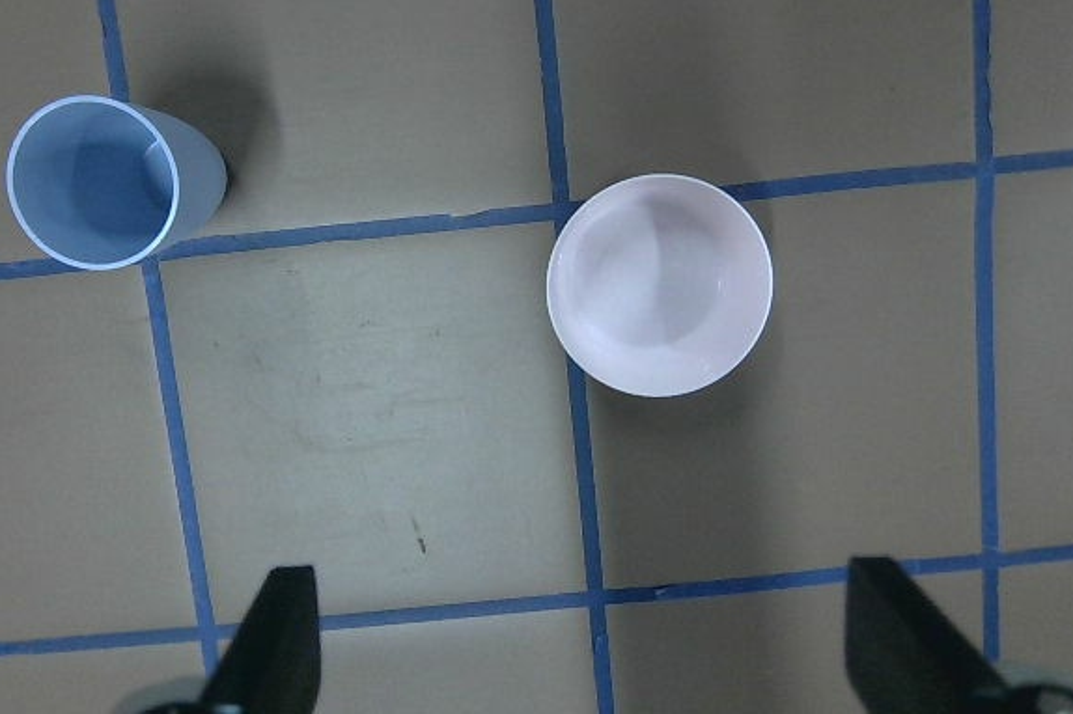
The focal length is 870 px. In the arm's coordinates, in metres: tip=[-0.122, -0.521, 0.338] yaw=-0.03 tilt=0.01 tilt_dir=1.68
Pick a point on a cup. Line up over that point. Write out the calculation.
Cup: at (112, 181)
Where the gripper would land: (536, 309)
Gap right in the picture ≈ -0.230 m
Gap up in the picture ≈ 0.078 m
Picture right, in the arm's axes = (cos(yaw), sin(yaw)) = (cos(-0.03), sin(-0.03)) = (1.000, -0.030)
Picture up, in the arm's axes = (-sin(yaw), cos(yaw)) = (0.030, 1.000)
Move = gap right × picture right + gap up × picture up = -0.230 × (1.000, -0.030) + 0.078 × (0.030, 1.000) = (-0.228, 0.085) m
New position = tip + move = (-0.122, -0.521) + (-0.228, 0.085) = (-0.350, -0.436) m
Distance to move = √((-0.228)² + 0.085²) = 0.243 m
Lined up before the move (within 0.02 m)? 0.243 ≥ 0.02, so no
